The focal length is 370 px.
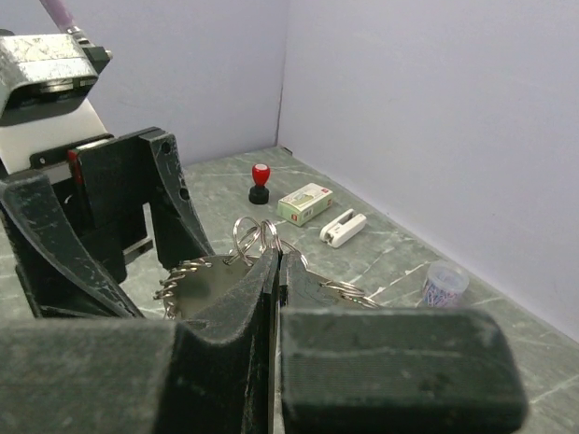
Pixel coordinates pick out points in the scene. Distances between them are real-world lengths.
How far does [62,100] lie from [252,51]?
0.705 m

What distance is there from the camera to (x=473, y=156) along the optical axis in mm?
601

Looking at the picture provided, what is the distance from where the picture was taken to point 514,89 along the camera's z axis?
0.521m

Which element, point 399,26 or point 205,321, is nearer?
point 205,321

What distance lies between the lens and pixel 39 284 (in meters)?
0.193

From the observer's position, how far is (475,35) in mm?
538

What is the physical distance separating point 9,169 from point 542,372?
2.020 feet

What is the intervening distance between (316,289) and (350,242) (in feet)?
1.919

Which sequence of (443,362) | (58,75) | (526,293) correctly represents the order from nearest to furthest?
1. (443,362)
2. (58,75)
3. (526,293)

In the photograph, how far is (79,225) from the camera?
0.722 ft

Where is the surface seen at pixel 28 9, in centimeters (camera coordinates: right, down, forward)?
(-38.8, -30.8, 54.4)

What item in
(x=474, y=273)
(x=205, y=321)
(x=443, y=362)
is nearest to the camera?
(x=443, y=362)

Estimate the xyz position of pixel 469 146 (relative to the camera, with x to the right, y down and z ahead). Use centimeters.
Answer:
(29.9, -11.8, 60.0)

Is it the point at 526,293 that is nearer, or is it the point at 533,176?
the point at 533,176

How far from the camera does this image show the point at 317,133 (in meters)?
0.877

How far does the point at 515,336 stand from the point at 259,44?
75.1 centimetres

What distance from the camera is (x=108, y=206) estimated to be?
0.229 m

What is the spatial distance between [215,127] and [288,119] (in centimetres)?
19.6

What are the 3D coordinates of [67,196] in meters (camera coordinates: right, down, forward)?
(-0.126, -0.012, 0.209)

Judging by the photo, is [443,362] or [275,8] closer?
[443,362]

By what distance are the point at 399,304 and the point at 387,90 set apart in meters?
0.399

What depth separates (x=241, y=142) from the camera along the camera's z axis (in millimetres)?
939

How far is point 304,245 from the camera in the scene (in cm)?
65.1
